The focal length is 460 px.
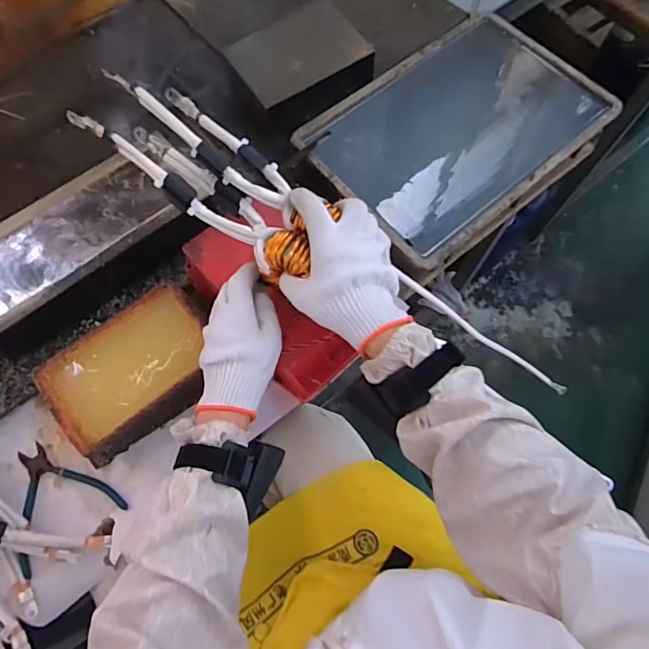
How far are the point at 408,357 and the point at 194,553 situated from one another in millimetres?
224

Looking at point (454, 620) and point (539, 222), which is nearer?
point (454, 620)

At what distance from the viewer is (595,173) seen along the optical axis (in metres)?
1.596

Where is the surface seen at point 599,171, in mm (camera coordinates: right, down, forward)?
(953, -533, 1591)

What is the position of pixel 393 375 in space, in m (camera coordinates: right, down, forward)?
(0.058, 0.043, 0.383)

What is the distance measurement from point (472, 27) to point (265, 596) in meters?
0.916

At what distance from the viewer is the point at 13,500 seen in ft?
1.792

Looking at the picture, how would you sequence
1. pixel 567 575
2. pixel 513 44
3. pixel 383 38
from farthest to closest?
pixel 383 38, pixel 513 44, pixel 567 575

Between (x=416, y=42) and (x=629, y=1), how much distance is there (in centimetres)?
45.7

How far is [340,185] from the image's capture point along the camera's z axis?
651mm

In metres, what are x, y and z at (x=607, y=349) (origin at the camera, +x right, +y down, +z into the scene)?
(0.977, 0.087, 1.585)

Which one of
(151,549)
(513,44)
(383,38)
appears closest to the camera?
(151,549)

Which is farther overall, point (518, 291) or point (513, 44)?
point (518, 291)

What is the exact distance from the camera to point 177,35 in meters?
0.873

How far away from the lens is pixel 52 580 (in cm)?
52.4

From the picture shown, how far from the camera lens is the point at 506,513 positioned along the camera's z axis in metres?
0.336

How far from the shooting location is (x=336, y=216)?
44.4 centimetres

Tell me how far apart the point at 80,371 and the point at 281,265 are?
0.994 feet

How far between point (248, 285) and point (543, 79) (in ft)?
2.034

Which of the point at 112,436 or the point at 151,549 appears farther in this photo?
the point at 112,436

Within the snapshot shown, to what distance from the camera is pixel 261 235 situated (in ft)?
1.495

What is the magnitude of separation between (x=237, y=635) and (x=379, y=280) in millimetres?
306

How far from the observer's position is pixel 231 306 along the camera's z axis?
449 mm
